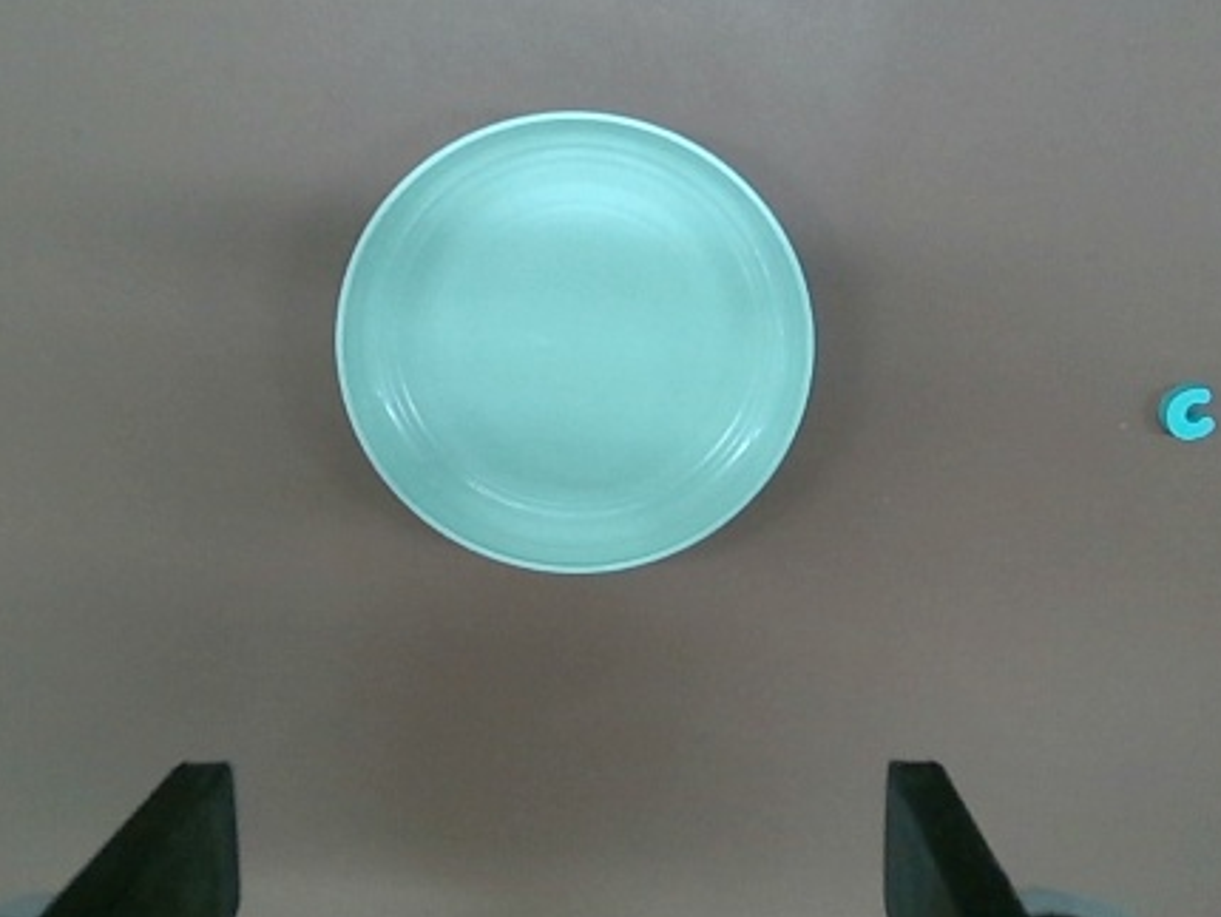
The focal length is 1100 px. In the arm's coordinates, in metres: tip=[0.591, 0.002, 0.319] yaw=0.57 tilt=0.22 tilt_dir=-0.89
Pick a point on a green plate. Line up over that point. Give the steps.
Green plate: at (577, 322)
Going straight down, the gripper lands at: (590, 292)
Gap right in the picture: about -0.006 m
Gap up in the picture: about -0.013 m
Picture right, in the arm's axes = (cos(yaw), sin(yaw)) = (cos(0.57), sin(0.57)) = (0.842, 0.540)
Picture up, in the arm's axes = (-sin(yaw), cos(yaw)) = (-0.540, 0.842)
Move = gap right * picture right + gap up * picture up = -0.006 * (0.842, 0.540) + (-0.013) * (-0.540, 0.842) = (0.002, -0.014) m
New position = tip + move = (0.591, 0.002) + (0.002, -0.014) = (0.593, -0.012) m
Length of the move = sqrt(0.002^2 + (-0.014)^2) = 0.014 m
Already lined up (within 0.02 m)? 0.014 < 0.02, so yes
